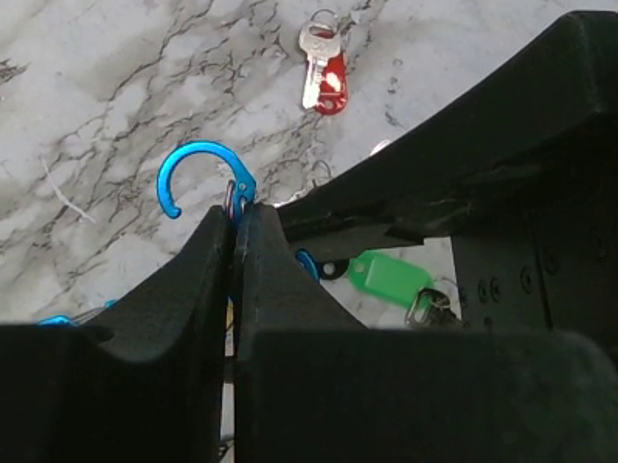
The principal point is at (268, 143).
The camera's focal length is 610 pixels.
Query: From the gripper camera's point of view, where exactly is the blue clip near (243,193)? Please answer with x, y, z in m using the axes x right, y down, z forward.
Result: [-0.006, 0.012, 0.146]
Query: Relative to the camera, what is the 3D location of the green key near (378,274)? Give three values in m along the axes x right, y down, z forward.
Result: [0.057, 0.068, 0.318]
